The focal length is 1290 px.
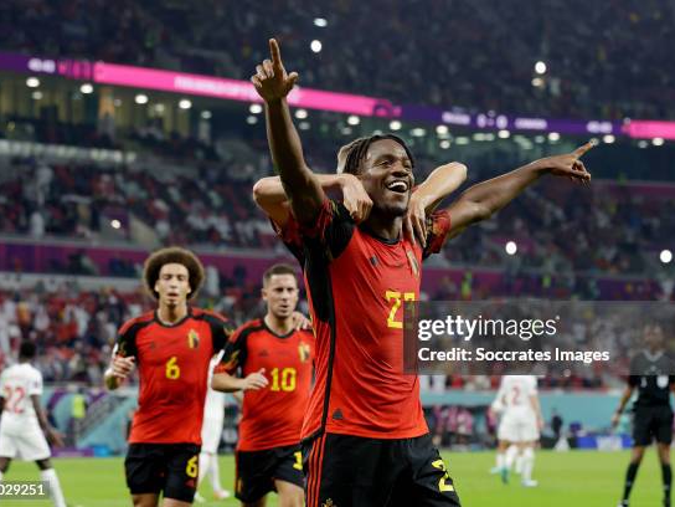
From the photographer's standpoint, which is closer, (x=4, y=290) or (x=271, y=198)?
(x=271, y=198)

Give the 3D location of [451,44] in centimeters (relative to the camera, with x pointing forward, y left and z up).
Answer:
(5385, -473, 872)

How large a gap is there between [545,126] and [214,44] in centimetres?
1418

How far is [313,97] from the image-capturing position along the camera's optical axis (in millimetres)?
47186

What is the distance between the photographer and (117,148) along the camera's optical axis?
142 feet

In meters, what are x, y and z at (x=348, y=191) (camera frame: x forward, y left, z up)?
(5.60, -0.05, 0.27)

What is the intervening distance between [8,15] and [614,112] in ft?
84.1

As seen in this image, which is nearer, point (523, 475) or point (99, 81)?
point (523, 475)

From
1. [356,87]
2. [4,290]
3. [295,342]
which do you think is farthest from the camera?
[356,87]

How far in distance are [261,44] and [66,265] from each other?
1616cm

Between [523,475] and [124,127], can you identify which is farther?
[124,127]

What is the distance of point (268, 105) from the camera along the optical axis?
526 centimetres

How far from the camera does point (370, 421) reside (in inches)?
232

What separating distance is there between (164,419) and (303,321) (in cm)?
197

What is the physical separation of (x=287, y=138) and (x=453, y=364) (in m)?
2.42

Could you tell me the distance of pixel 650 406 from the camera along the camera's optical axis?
667 inches

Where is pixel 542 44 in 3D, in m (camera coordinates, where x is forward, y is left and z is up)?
(56.33, -8.96, 9.12)

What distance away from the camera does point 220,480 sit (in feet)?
72.1

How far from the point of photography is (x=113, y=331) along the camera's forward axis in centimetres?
3296

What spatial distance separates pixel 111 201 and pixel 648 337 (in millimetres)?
25781

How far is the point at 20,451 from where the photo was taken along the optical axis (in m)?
16.4

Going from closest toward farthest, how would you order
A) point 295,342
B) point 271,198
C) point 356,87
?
1. point 271,198
2. point 295,342
3. point 356,87

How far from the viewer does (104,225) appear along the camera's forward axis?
127 ft
